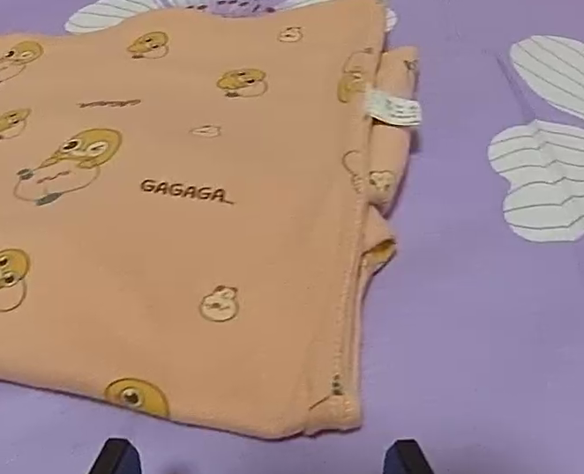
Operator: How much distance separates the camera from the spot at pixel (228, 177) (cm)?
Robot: approx. 20.9 cm
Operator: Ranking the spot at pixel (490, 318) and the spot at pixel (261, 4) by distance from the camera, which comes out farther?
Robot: the spot at pixel (261, 4)
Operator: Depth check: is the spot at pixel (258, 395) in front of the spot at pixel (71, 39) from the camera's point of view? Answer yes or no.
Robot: yes
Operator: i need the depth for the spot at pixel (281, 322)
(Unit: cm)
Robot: approx. 16.2 cm
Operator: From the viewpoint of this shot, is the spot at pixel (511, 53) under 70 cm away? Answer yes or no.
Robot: yes
